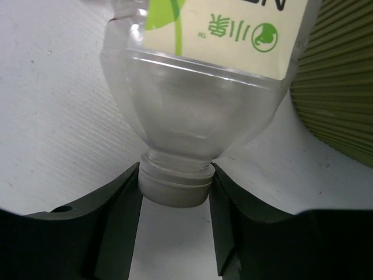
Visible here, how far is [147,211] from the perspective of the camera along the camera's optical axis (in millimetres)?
171

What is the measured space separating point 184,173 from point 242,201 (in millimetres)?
33

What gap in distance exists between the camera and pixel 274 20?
74 millimetres

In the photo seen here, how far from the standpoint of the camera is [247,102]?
0.087 m

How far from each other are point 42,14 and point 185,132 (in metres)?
0.127

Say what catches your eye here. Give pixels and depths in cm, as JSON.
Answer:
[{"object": "cap", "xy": [175, 188], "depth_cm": 11.0}]

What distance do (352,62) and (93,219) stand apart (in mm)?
119

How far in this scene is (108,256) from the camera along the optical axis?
8.1cm

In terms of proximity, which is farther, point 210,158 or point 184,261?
point 184,261

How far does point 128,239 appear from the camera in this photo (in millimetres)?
109

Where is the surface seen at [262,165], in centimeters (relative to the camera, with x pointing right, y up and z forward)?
(5.6, -1.6, 17.0)

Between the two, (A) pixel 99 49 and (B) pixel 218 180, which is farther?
(A) pixel 99 49

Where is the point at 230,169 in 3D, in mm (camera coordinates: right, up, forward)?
(32, -20, 169)

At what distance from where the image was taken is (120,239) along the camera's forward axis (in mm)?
94

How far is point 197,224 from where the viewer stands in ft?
0.575

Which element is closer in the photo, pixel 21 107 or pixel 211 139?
pixel 211 139

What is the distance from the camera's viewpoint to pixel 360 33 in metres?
0.095

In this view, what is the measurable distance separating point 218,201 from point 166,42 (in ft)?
0.230
